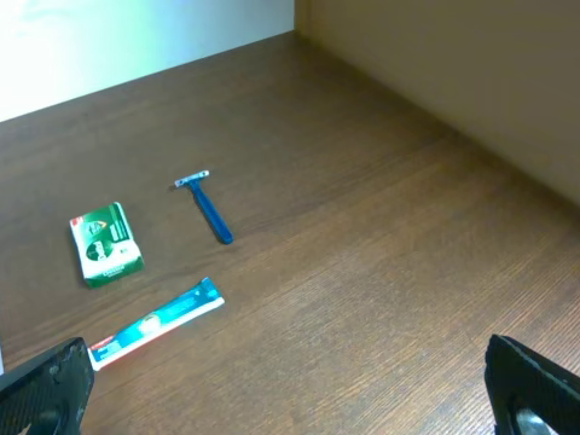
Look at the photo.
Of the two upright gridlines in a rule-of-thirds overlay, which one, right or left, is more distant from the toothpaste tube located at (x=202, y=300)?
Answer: right
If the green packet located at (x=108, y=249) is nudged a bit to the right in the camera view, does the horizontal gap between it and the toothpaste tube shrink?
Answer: yes
